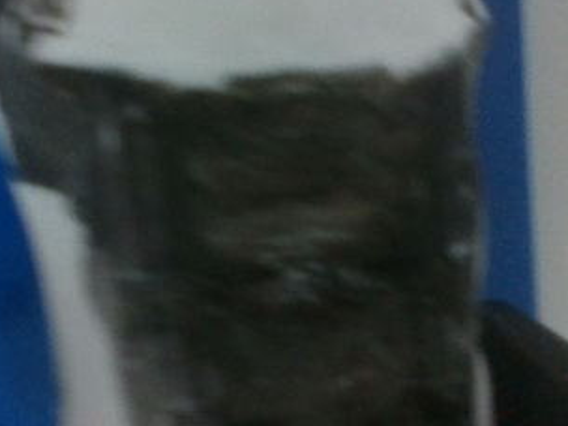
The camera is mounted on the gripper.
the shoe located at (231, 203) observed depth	0.087m.
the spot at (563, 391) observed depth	0.097m.
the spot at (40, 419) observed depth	0.138m.
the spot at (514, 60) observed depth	0.122m.
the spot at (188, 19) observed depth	0.081m.
